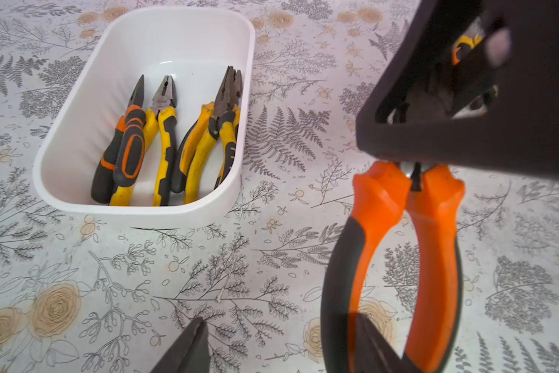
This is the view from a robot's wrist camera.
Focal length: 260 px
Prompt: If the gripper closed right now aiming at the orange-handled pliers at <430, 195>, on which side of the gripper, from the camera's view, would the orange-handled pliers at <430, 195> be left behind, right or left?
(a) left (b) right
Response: b

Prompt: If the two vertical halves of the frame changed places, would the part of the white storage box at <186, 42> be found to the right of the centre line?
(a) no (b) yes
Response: b

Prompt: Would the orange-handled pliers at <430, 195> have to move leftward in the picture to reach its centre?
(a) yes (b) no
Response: a

